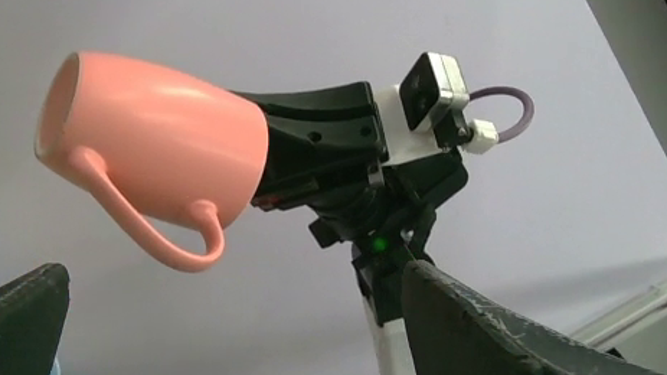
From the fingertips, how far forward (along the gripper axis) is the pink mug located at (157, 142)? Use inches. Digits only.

4.7

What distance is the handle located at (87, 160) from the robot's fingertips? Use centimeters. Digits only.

14.3

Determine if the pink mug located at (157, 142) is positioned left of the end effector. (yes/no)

yes

